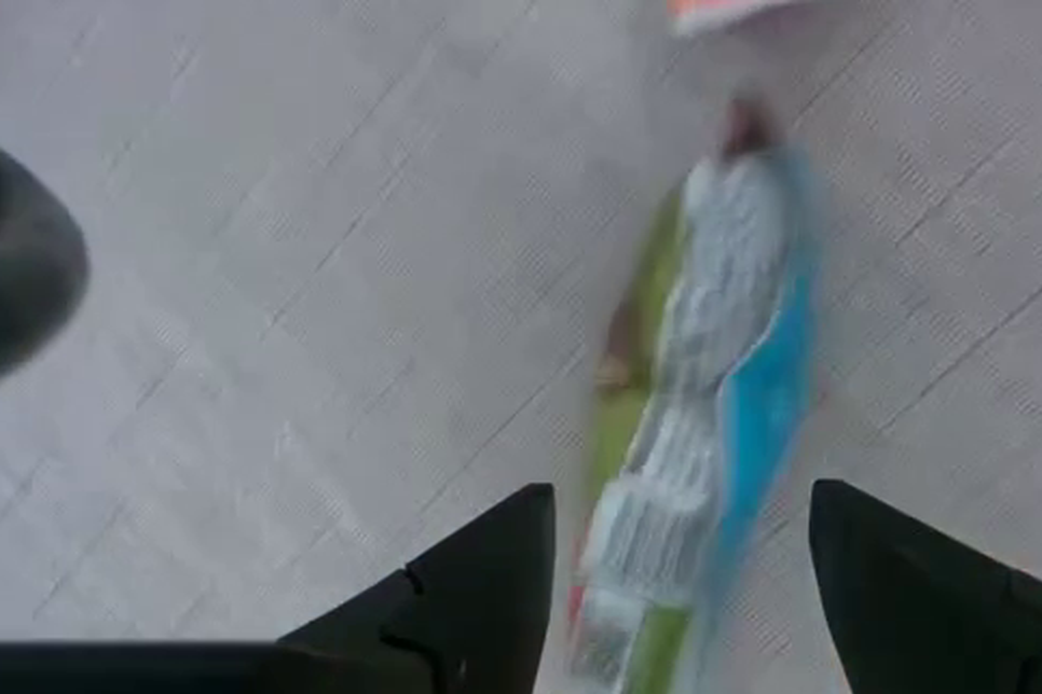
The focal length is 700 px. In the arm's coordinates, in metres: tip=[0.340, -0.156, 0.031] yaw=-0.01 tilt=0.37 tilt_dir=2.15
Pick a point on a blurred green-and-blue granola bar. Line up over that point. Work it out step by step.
Blurred green-and-blue granola bar: at (689, 466)
Going straight down, the gripper lands at: (702, 493)
Error right in the picture ≈ -0.003 m
Error up in the picture ≈ 0.005 m
Picture right, in the arm's axes = (cos(yaw), sin(yaw)) = (cos(-0.01), sin(-0.01)) = (1.000, -0.010)
Picture up, in the arm's axes = (-sin(yaw), cos(yaw)) = (0.010, 1.000)
Move = error right × picture right + error up × picture up = -0.003 × (1.000, -0.010) + 0.005 × (0.010, 1.000) = (-0.003, 0.005) m
Goal = tip + move = (0.340, -0.156) + (-0.003, 0.005) = (0.337, -0.151) m
Length of the move = √((-0.003)² + 0.005²) = 0.006 m
Lined up already (within 0.02 m)? 0.006 < 0.02, so yes
